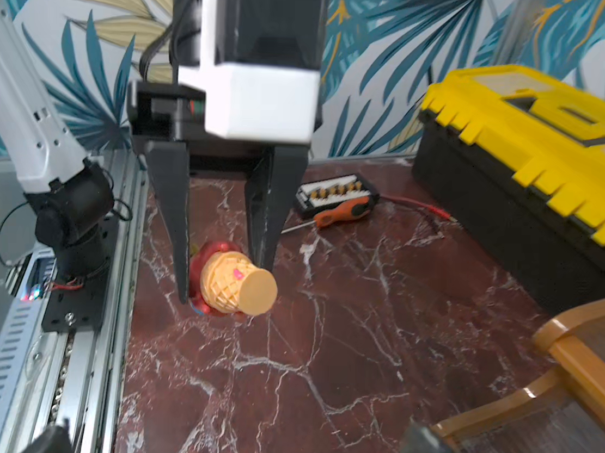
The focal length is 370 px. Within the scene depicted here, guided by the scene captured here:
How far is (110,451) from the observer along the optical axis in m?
0.323

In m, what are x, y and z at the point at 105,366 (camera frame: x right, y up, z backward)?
(-0.224, -0.149, -0.379)

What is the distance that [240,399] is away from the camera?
1.249 ft

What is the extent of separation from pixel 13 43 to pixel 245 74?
347mm

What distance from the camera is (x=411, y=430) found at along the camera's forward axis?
97 mm

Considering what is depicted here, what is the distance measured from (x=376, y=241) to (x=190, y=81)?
17.84 inches

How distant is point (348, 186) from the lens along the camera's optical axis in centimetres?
66.2

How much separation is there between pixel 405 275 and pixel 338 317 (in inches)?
5.01

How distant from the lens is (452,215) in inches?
25.79

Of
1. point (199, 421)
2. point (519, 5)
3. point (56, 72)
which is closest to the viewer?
point (199, 421)

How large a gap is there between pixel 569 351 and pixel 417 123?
653 millimetres

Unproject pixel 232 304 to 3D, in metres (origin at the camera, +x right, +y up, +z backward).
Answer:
(-0.035, -0.035, -0.173)

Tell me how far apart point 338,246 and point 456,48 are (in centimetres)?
46.7

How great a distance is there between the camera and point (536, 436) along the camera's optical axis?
40.5 cm

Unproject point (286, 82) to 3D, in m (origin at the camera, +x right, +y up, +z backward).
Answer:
(-0.006, 0.039, -0.110)

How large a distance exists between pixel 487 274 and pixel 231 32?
55.2cm

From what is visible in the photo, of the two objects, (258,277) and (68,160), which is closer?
(258,277)

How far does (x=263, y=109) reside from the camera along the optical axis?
114mm

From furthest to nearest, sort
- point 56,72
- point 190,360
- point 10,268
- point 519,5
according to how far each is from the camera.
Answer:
point 519,5
point 56,72
point 10,268
point 190,360

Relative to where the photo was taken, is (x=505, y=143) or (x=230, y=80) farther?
(x=505, y=143)

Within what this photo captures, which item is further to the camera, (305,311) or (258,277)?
(305,311)

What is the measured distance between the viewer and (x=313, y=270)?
0.531 meters

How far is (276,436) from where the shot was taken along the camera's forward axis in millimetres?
360
